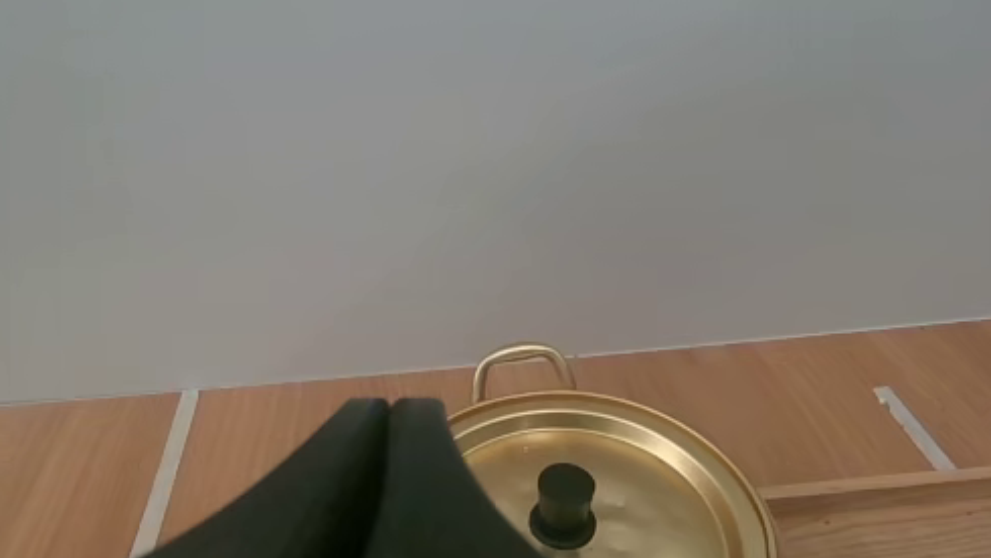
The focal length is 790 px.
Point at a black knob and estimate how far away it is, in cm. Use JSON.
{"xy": [565, 524], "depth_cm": 31.8}
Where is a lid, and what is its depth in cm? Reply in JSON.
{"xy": [613, 488], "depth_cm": 34.4}
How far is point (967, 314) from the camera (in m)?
0.555
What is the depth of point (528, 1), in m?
0.409
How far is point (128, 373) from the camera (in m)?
0.518
